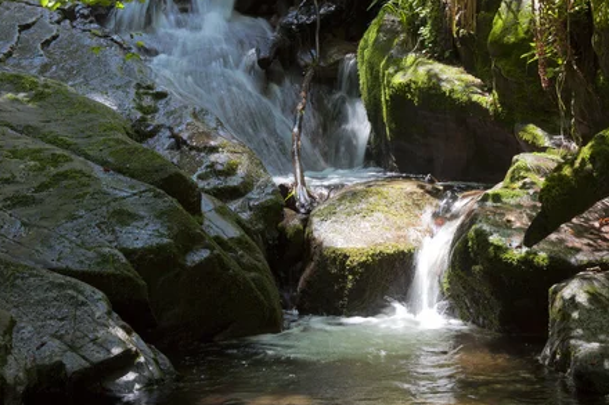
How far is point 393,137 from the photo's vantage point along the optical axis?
391 inches

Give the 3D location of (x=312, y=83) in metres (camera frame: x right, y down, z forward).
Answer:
(0.12, -1.89, 12.21)

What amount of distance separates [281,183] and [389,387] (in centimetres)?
481

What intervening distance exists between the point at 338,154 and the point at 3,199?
6.39 m

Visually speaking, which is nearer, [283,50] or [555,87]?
[555,87]

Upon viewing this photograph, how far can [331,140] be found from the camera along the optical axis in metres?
11.5

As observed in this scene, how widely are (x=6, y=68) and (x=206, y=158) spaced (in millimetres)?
2244

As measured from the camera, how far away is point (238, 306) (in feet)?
20.3

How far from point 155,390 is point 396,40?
6861 mm

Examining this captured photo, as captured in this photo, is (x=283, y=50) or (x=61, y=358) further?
(x=283, y=50)

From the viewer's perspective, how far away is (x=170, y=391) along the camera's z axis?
4694 mm

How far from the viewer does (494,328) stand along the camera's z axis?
607 cm

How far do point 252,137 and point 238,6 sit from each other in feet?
13.3

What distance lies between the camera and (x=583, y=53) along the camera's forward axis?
22.9ft

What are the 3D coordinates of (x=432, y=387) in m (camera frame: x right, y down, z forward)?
(0.77, 1.12, 4.71)

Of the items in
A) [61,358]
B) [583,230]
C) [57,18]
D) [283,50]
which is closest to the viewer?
[61,358]

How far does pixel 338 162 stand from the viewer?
37.0 ft

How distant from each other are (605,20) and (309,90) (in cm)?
641

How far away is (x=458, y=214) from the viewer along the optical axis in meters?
7.38

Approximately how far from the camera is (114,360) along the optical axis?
4551 mm

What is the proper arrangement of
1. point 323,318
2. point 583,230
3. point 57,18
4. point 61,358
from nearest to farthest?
point 61,358 → point 583,230 → point 323,318 → point 57,18

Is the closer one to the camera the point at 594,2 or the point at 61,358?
the point at 61,358

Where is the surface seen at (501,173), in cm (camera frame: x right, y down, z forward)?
(228, -34, 893)
